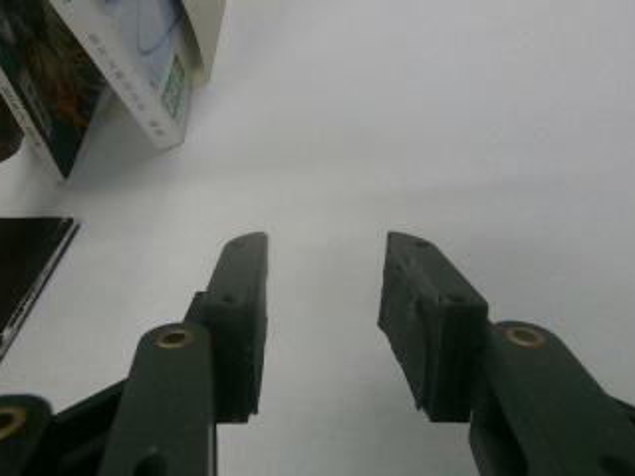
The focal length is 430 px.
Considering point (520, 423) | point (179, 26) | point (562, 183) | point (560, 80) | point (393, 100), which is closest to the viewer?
point (520, 423)

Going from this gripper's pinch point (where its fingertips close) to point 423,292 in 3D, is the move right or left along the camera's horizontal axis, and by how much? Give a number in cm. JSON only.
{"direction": "right", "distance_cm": 1.8}

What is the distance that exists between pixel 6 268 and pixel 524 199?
255 millimetres

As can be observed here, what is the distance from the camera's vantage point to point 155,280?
189mm

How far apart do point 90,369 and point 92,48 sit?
0.144 m

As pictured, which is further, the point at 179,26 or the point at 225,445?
the point at 179,26

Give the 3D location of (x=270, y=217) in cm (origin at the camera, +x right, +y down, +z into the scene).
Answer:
(-2.1, -0.9, 18.8)

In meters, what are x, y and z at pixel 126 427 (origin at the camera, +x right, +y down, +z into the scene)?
(-0.023, 0.023, 0.051)

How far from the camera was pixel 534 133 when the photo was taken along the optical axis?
16.9cm

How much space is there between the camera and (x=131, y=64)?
201 millimetres

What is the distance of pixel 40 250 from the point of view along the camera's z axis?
0.225m

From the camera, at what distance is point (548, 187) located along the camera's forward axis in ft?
0.507

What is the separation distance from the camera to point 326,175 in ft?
0.628

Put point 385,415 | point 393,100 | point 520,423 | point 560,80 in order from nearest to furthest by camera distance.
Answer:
1. point 520,423
2. point 385,415
3. point 560,80
4. point 393,100

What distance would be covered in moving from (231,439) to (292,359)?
1.27 inches

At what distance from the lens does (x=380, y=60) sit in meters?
0.225

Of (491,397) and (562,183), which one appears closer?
(491,397)

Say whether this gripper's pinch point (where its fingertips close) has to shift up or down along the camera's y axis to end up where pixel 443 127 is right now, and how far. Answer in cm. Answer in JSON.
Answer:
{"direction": "up", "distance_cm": 5.3}

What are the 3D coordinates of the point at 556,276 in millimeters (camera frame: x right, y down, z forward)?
(73, 12, 137)

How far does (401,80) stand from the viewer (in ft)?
0.692

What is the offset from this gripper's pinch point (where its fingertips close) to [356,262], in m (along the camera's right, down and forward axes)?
(0.013, 0.002, 0.049)

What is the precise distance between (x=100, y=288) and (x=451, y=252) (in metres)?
0.157

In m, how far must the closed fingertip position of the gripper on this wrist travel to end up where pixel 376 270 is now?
0.049

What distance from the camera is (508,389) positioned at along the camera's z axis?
62 millimetres

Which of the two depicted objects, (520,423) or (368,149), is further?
(368,149)

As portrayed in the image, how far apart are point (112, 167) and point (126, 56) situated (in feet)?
0.257

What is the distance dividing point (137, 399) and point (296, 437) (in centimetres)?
8.9
